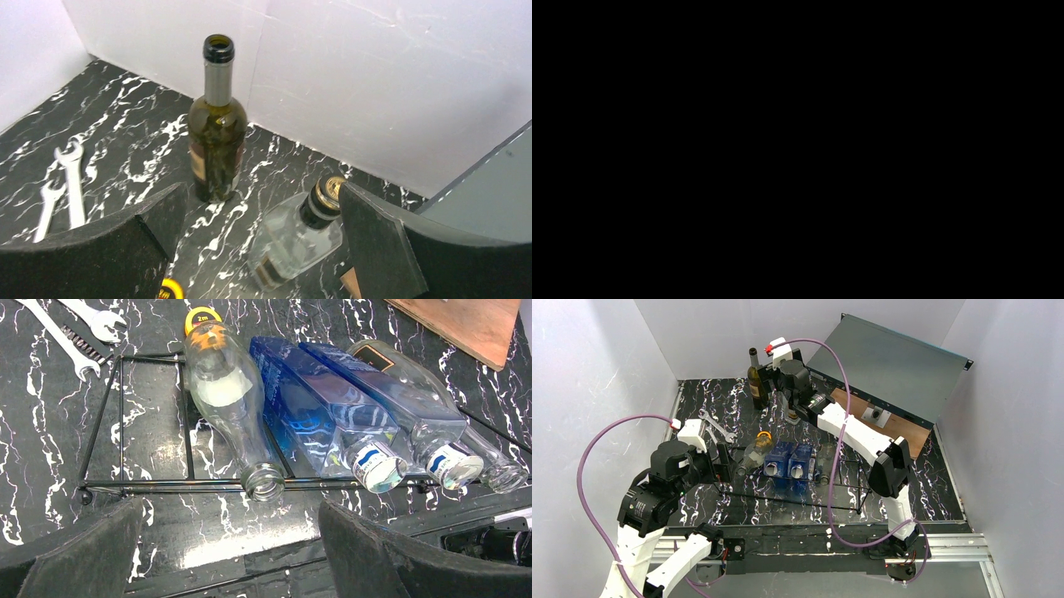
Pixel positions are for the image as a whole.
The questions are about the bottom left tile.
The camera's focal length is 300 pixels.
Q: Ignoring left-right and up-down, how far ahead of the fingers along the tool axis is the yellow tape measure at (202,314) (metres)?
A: 0.379 metres.
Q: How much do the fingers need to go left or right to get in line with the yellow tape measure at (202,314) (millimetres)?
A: Left: 44 millimetres.
